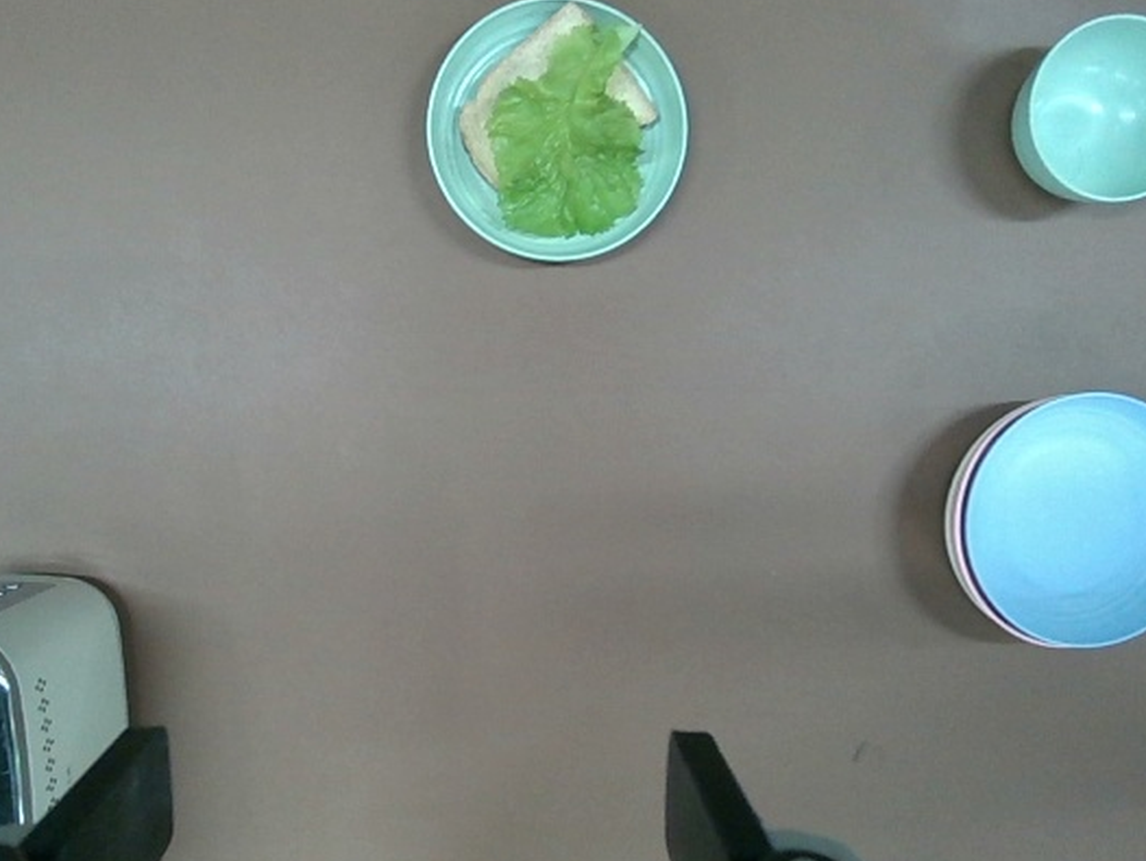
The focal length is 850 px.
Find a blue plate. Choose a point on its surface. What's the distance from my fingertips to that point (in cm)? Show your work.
Where the fingertips would meet: at (417, 782), depth: about 16.4 cm
Blue plate: at (1073, 522), depth: about 67.9 cm
Ahead = object depth - fingertip depth = 67.9 - 16.4 = 51.5 cm
Right of the fingertips: about 49.9 cm
Down from the fingertips: about -1.4 cm
Straight-line distance = sqrt(ahead^2 + right^2 + down^2) = sqrt(51.5^2 + 49.9^2 + (-1.4)^2) = 71.7 cm
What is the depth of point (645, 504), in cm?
68.2
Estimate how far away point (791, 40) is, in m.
0.663
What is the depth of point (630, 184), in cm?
64.6
